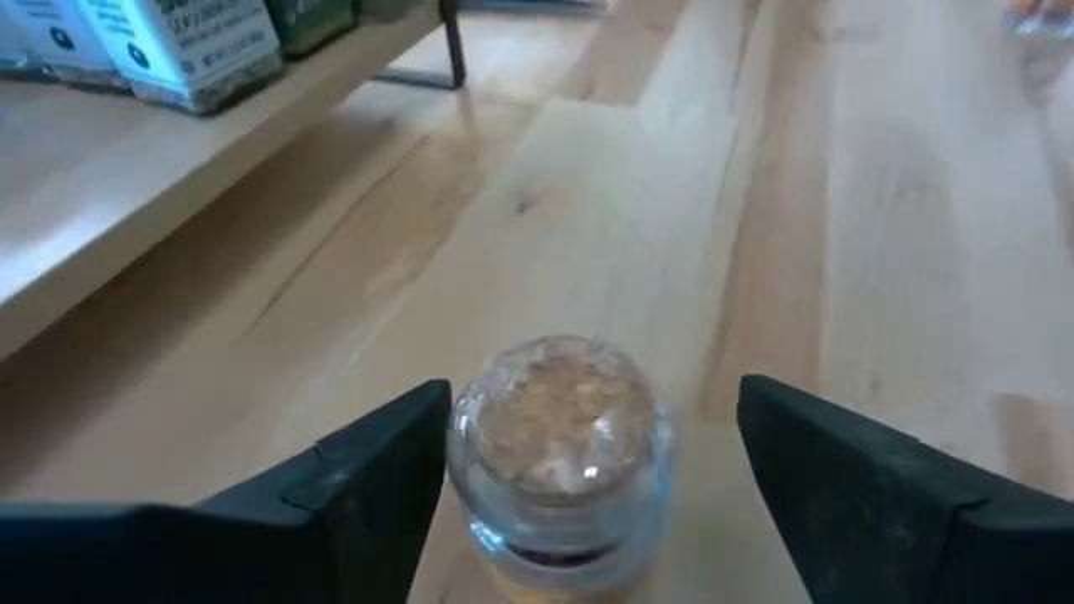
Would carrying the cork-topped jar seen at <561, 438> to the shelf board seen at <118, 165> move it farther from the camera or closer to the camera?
farther

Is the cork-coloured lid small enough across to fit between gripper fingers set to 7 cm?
yes

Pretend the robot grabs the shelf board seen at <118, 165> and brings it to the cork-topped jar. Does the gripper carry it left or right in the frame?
right

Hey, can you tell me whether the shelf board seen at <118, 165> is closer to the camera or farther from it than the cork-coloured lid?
farther

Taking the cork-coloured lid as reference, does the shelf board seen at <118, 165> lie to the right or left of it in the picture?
left

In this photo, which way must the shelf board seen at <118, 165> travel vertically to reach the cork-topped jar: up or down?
down

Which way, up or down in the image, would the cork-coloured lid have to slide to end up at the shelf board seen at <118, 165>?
up

